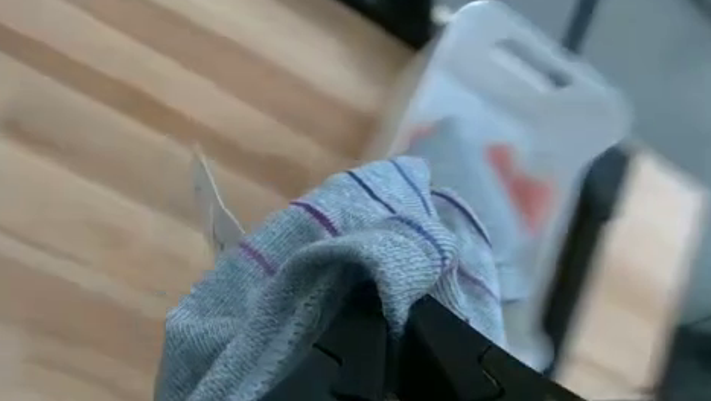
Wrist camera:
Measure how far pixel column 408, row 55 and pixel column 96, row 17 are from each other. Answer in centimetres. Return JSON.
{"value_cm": 20.9}
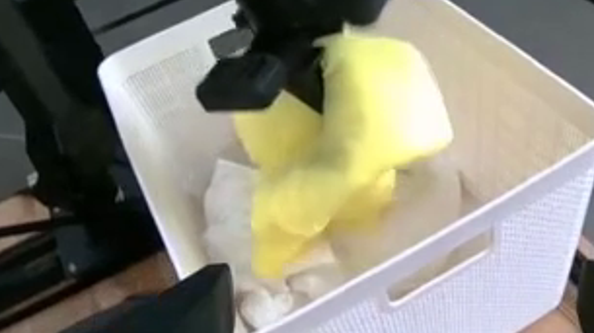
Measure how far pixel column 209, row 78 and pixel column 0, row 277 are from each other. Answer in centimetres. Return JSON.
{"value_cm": 46.7}
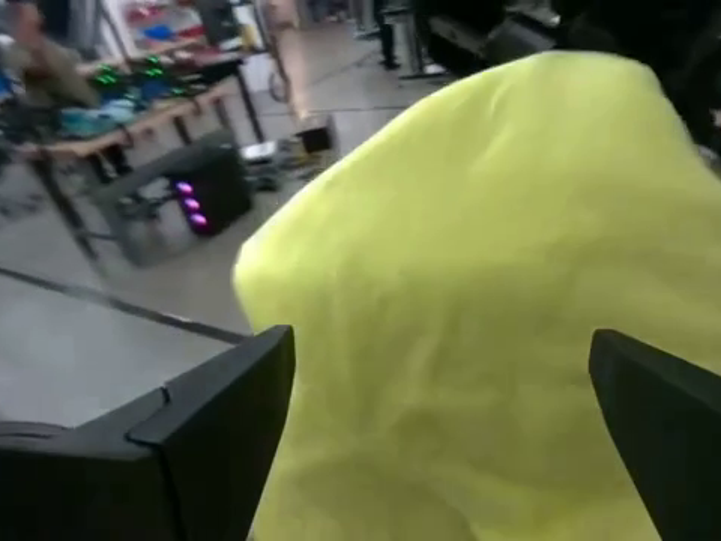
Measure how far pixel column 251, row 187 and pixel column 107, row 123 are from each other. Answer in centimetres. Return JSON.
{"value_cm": 132.2}
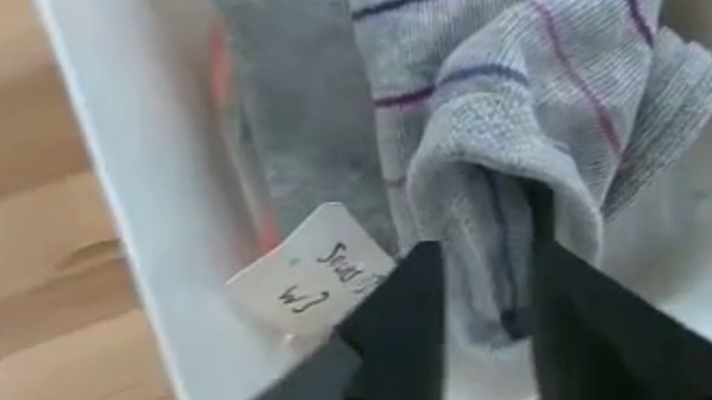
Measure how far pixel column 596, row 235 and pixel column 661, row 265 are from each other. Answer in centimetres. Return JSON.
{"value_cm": 7.2}
